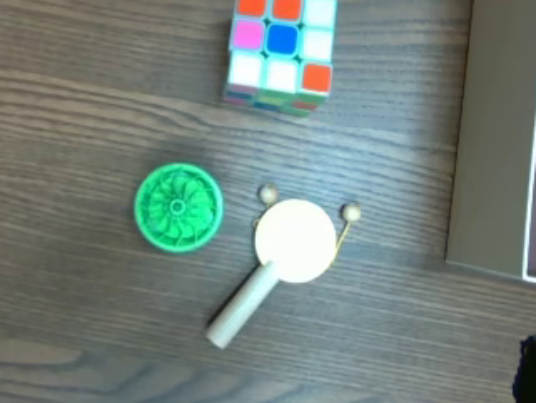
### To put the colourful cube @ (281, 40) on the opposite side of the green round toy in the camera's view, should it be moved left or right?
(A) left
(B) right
A

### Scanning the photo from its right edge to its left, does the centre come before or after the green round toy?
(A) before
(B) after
A

